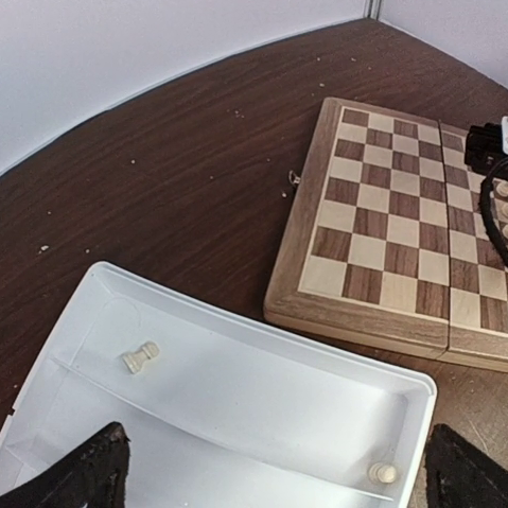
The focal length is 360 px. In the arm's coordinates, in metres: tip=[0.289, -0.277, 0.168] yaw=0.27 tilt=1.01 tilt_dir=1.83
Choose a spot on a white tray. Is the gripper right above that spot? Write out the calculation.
White tray: pixel (249, 413)
Going straight down, the gripper lands at: (274, 463)
Offset right in the picture ≈ -0.018 m
Offset up in the picture ≈ 0.036 m
Picture right, in the arm's axes = (cos(yaw), sin(yaw)) = (cos(0.27), sin(0.27)) = (0.964, 0.267)
Picture up, in the arm's axes = (-sin(yaw), cos(yaw)) = (-0.267, 0.964)
Move = offset right · picture right + offset up · picture up = -0.018 · (0.964, 0.267) + 0.036 · (-0.267, 0.964) = (-0.027, 0.030) m
Target = tip + move = (0.289, -0.277) + (-0.027, 0.030) = (0.262, -0.247) m
Length of the move = √((-0.027)² + 0.030²) = 0.040 m
Lined up (within 0.02 m)? 0.040 ≥ 0.02, so no
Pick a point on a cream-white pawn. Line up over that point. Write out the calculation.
Cream-white pawn: pixel (382, 473)
Going straight down, the gripper lands at: (274, 463)
Offset right in the picture ≈ 0.070 m
Offset up in the picture ≈ -0.010 m
Picture right, in the arm's axes = (cos(yaw), sin(yaw)) = (cos(0.27), sin(0.27)) = (0.964, 0.267)
Picture up, in the arm's axes = (-sin(yaw), cos(yaw)) = (-0.267, 0.964)
Move = offset right · picture right + offset up · picture up = 0.070 · (0.964, 0.267) + (-0.010) · (-0.267, 0.964) = (0.070, 0.009) m
Target = tip + move = (0.289, -0.277) + (0.070, 0.009) = (0.359, -0.268) m
Length of the move = √(0.070² + 0.009²) = 0.071 m
Lined up before moving (within 0.02 m)? 0.071 ≥ 0.02, so no
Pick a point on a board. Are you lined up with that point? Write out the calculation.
Board: pixel (388, 264)
Going straight down, the gripper lands at: (274, 463)
Offset right in the picture ≈ 0.090 m
Offset up in the picture ≈ 0.147 m
Picture right, in the arm's axes = (cos(yaw), sin(yaw)) = (cos(0.27), sin(0.27)) = (0.964, 0.267)
Picture up, in the arm's axes = (-sin(yaw), cos(yaw)) = (-0.267, 0.964)
Move = offset right · picture right + offset up · picture up = 0.090 · (0.964, 0.267) + 0.147 · (-0.267, 0.964) = (0.048, 0.166) m
Target = tip + move = (0.289, -0.277) + (0.048, 0.166) = (0.337, -0.111) m
Length of the move = √(0.048² + 0.166²) = 0.173 m
Lined up (within 0.02 m)? 0.173 ≥ 0.02, so no
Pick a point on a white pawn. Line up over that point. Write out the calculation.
White pawn: pixel (134, 360)
Going straight down, the gripper lands at: (274, 463)
Offset right in the picture ≈ -0.105 m
Offset up in the picture ≈ 0.067 m
Picture right, in the arm's axes = (cos(yaw), sin(yaw)) = (cos(0.27), sin(0.27)) = (0.964, 0.267)
Picture up, in the arm's axes = (-sin(yaw), cos(yaw)) = (-0.267, 0.964)
Move = offset right · picture right + offset up · picture up = -0.105 · (0.964, 0.267) + 0.067 · (-0.267, 0.964) = (-0.119, 0.037) m
Target = tip + move = (0.289, -0.277) + (-0.119, 0.037) = (0.170, -0.240) m
Length of the move = √((-0.119)² + 0.037²) = 0.125 m
Lined up before moving (within 0.02 m)? 0.125 ≥ 0.02, so no
